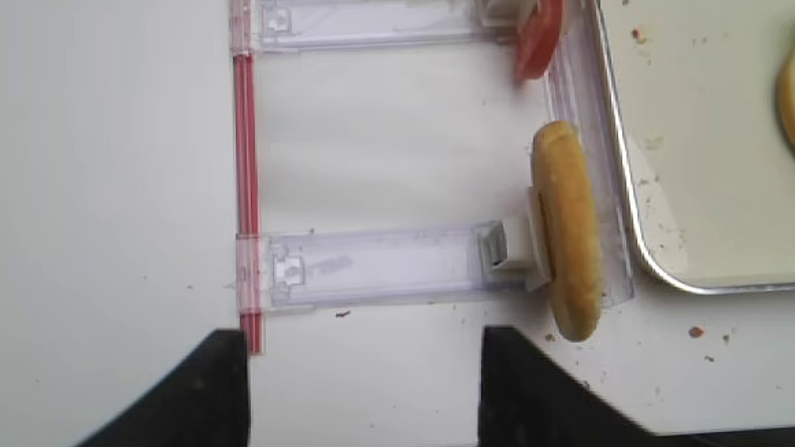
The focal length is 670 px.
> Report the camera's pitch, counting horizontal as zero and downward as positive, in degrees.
76
